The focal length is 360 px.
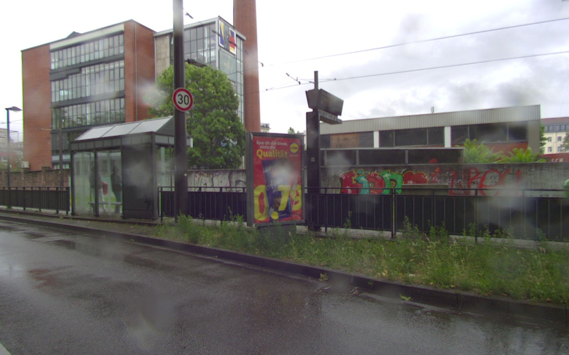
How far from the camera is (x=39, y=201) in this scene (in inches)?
529

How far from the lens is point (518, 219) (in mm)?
6504

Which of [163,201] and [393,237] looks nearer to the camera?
[393,237]

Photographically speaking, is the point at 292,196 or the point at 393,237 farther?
the point at 292,196

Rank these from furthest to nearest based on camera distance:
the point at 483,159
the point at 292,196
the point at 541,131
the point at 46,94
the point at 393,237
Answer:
the point at 46,94 > the point at 541,131 > the point at 483,159 > the point at 292,196 > the point at 393,237

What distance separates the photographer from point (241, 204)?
8.86 meters

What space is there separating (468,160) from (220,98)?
12981 millimetres

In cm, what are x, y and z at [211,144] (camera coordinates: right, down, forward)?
(-732, -319, 3532)

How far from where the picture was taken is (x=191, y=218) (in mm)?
7857

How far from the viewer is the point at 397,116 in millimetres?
22861

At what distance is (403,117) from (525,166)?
26.6ft

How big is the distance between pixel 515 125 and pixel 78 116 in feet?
137

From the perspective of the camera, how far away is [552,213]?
20.7 feet

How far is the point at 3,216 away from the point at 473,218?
16790mm

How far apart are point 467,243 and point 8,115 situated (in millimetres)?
18214

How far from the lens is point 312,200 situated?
8067 mm

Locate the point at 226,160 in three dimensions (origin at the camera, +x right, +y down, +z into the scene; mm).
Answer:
(-5404, -1572, 33009)

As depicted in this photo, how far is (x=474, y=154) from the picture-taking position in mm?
17004

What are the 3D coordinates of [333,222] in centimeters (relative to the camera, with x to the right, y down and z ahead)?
(105, 95, 781)

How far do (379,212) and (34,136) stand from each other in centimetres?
4898

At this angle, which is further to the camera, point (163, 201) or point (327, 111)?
point (163, 201)

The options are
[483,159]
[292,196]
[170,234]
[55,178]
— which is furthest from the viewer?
[55,178]

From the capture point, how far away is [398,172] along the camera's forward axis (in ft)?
55.0
